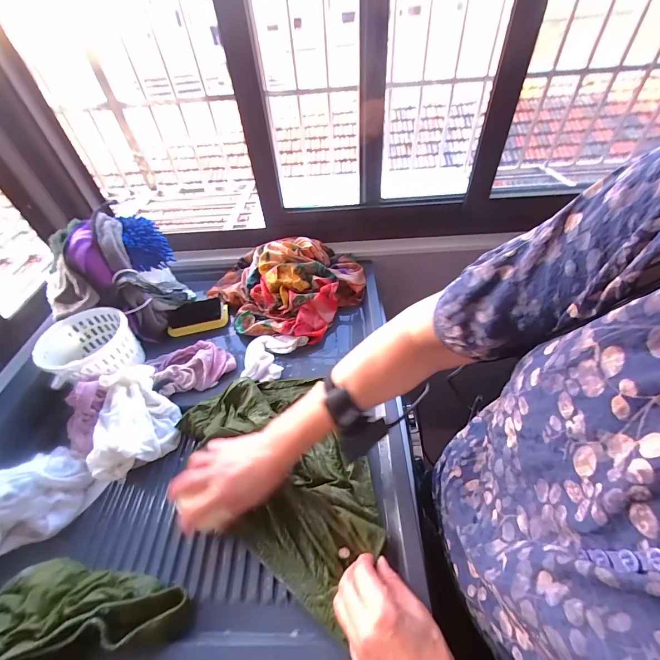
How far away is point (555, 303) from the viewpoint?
0.782ft

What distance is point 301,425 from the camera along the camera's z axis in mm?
388

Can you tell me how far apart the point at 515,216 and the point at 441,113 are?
11.10 inches

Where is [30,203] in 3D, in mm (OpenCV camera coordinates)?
(-645, -273, 677)

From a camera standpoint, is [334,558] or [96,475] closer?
[334,558]

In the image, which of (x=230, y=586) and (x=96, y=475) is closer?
(x=230, y=586)

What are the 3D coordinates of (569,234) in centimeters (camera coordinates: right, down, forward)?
(17.3, -7.0, 22.7)

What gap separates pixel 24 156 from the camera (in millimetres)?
634

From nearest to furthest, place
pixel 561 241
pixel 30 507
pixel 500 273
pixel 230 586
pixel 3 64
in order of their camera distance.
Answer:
1. pixel 561 241
2. pixel 500 273
3. pixel 230 586
4. pixel 30 507
5. pixel 3 64

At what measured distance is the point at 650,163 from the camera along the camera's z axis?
7.58 inches

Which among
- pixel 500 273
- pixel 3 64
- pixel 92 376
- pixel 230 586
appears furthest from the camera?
pixel 3 64

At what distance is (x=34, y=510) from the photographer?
0.41 m

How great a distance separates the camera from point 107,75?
1166mm

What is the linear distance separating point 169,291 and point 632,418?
677 millimetres

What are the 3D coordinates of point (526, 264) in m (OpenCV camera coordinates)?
(0.155, -0.052, 0.248)

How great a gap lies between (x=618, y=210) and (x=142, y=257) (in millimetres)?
682

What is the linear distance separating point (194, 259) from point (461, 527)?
744 mm

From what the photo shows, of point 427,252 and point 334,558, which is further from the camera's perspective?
point 427,252

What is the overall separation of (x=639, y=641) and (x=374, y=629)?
0.634ft

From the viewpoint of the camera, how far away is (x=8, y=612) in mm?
329

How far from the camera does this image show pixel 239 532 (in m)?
0.39

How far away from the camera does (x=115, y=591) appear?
0.34 metres

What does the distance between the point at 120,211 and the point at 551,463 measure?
1.92 metres
